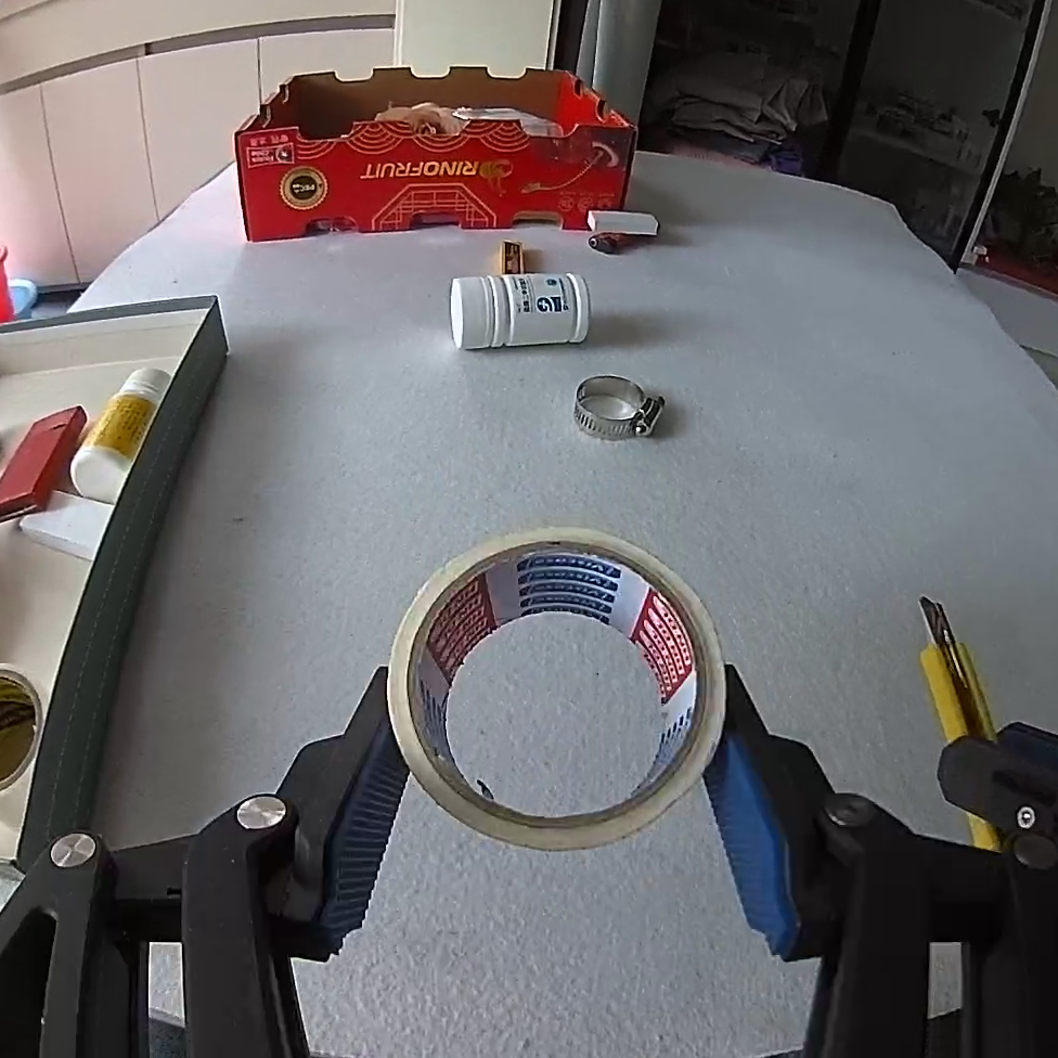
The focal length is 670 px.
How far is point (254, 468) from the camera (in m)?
0.270
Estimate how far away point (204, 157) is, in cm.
109.1
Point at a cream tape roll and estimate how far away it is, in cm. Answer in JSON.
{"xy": [433, 742], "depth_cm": 9.6}
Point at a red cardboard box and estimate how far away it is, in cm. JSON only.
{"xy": [436, 156], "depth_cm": 41.3}
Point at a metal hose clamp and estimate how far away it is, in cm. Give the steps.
Position in the image: (617, 408)
Endpoints: (575, 402), (661, 415)
Span in the image = √((661 − 575)² + (415 − 402)²) = 87 px
Real span ≈ 4.3 cm
Distance = focal length × real span ÷ span in the image = 670 × 4.3 ÷ 87 = 33.1 cm
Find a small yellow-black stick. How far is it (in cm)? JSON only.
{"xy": [512, 256], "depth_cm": 41.6}
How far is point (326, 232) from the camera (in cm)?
44.3
